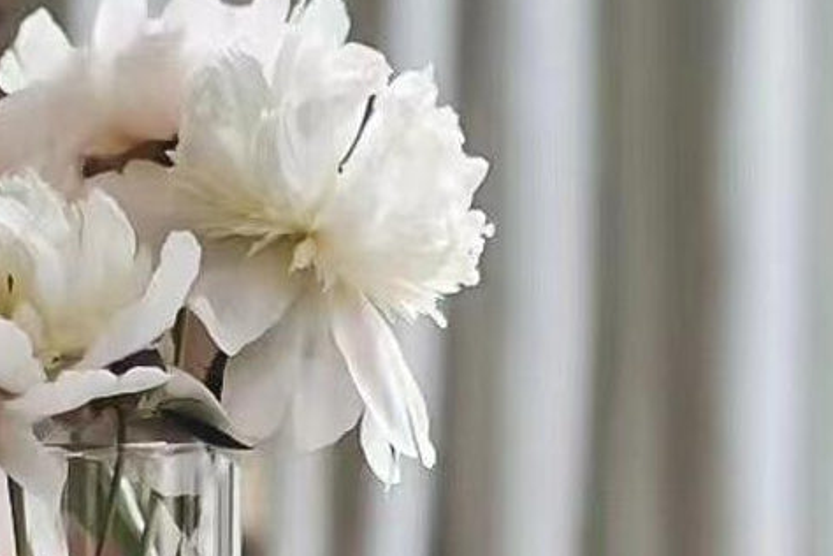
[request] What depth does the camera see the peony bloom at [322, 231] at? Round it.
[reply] 119 cm
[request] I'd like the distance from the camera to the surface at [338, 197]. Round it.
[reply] 118 cm
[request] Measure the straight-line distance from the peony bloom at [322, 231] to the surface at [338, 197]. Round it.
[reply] 1 cm
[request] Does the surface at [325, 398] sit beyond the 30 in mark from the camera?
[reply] yes
